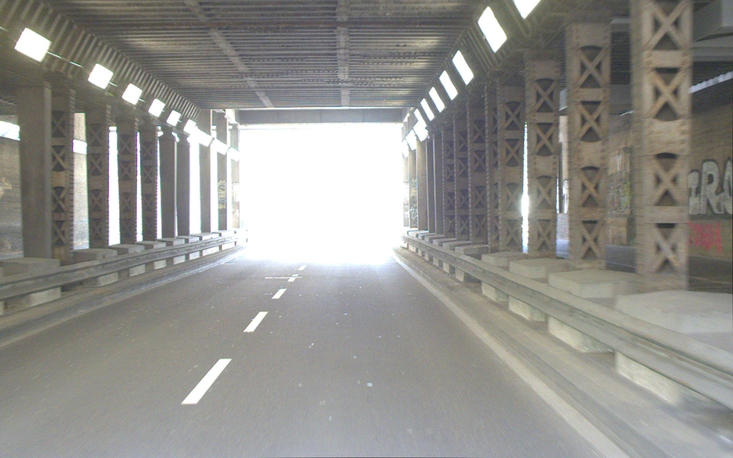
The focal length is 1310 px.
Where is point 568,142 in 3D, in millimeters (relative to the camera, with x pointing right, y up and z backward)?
(2799, 1110, -17910)

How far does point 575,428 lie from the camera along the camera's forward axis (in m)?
9.20

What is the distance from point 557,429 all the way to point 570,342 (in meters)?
3.81

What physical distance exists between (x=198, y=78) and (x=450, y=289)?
1027cm

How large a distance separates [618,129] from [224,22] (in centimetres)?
937

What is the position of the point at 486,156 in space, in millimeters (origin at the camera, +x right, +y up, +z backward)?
(2506, 1372, -26694)

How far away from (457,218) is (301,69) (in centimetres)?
631

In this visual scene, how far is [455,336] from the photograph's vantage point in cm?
1548

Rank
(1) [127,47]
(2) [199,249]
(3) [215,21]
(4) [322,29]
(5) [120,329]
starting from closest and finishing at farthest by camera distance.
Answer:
(5) [120,329] < (3) [215,21] < (4) [322,29] < (1) [127,47] < (2) [199,249]

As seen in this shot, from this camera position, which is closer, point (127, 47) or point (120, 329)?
point (120, 329)

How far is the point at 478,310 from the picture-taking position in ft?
61.5

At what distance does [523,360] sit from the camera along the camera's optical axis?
525 inches

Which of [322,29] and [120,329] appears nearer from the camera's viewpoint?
[120,329]

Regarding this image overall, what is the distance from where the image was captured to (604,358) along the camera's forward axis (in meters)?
11.7

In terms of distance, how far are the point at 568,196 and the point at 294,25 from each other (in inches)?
273

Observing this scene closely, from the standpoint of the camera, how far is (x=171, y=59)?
1087 inches

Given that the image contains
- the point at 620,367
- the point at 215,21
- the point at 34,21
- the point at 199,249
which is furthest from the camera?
the point at 199,249

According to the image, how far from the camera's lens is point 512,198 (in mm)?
21476

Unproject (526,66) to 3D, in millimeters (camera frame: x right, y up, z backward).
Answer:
(2597, 2515, -20960)

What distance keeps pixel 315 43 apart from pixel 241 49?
1.71 metres

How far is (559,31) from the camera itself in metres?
17.6

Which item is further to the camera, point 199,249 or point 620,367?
point 199,249

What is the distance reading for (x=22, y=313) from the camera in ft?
58.4
